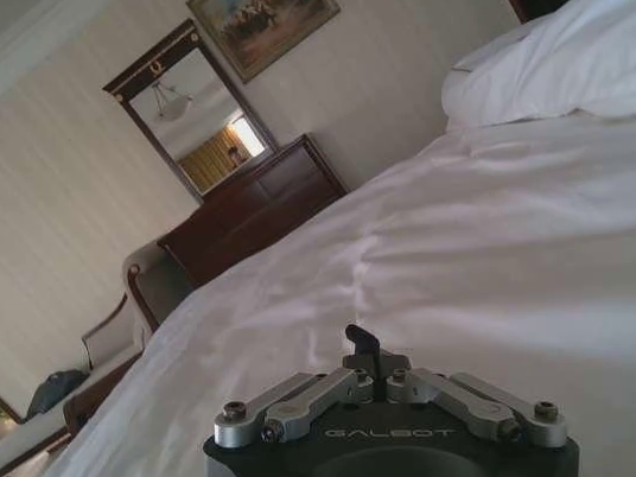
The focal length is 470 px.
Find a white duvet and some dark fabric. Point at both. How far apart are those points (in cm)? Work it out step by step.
White duvet: at (547, 258), depth: about 36.8 cm
Dark fabric: at (59, 383), depth: about 317.3 cm
Gap across the image: about 232.9 cm
Depth gap = 317.3 - 36.8 = 280.5 cm
Distance = sqrt(gap across the image^2 + depth gap^2) = sqrt(232.9^2 + 280.5^2) = 364.6 cm
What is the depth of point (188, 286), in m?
3.184
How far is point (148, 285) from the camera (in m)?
2.803
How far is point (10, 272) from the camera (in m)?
3.418
